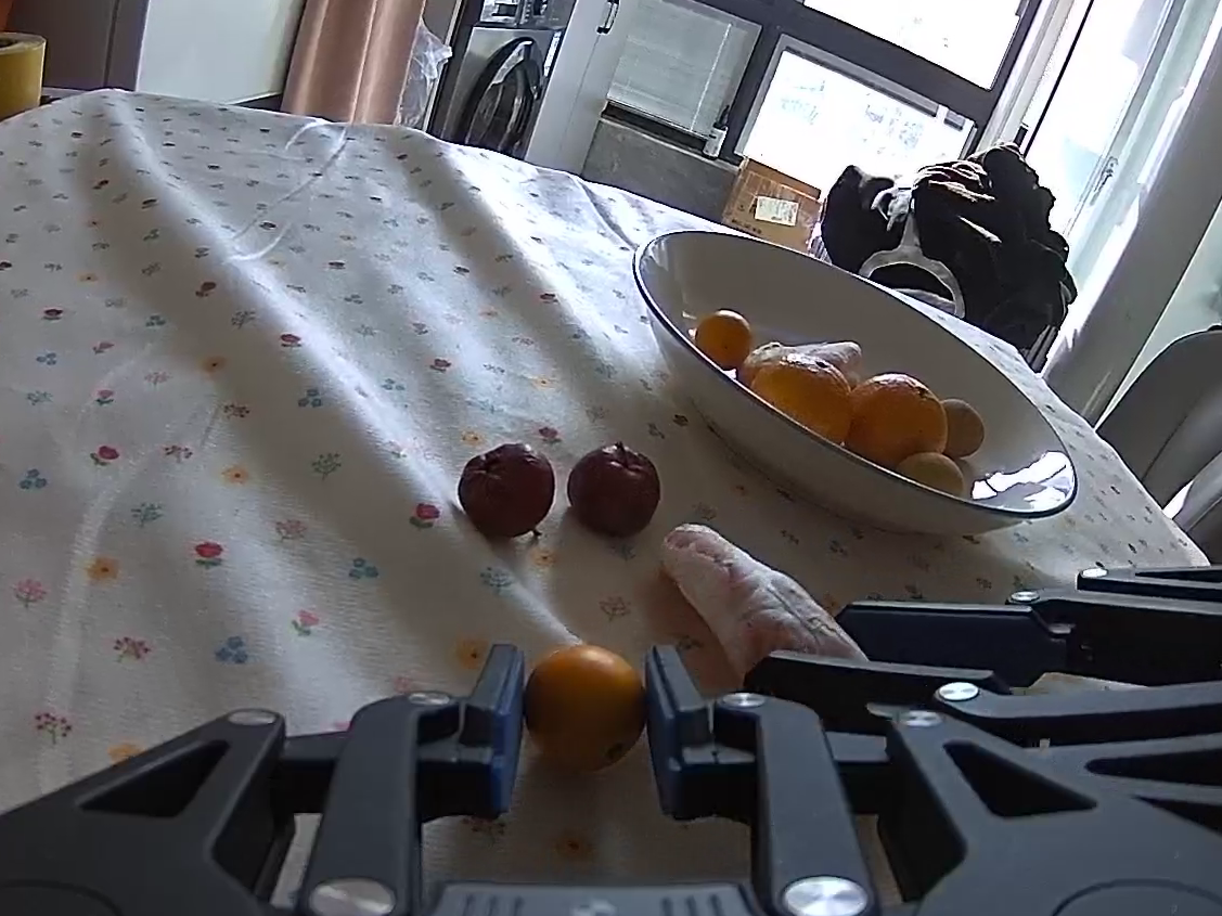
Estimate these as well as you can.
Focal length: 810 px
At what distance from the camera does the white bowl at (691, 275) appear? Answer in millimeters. Approximately 348 mm
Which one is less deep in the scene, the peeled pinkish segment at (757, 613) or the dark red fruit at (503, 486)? The peeled pinkish segment
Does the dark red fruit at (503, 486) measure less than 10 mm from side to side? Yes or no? No
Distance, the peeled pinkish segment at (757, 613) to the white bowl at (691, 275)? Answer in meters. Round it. Approximately 0.21 m
